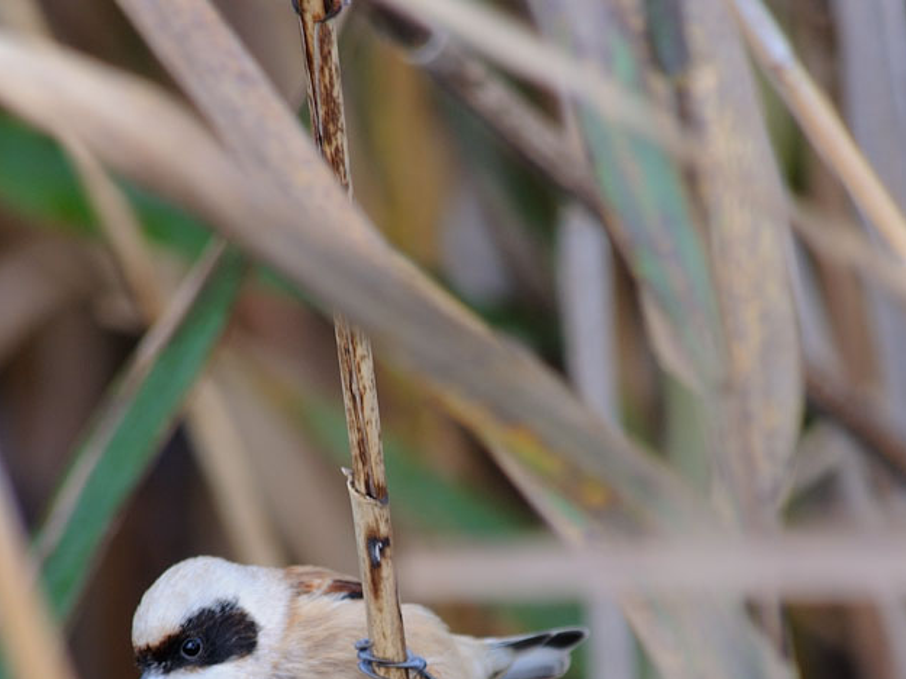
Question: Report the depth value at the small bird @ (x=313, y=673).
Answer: 47.1 cm

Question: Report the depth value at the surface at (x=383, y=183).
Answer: 54.9 cm

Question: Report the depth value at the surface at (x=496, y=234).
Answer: 57.8 cm

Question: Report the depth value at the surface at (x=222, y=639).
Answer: 47.8 cm

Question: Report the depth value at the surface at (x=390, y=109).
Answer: 54.0 cm

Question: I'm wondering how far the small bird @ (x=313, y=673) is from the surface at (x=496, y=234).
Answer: 16.6 cm

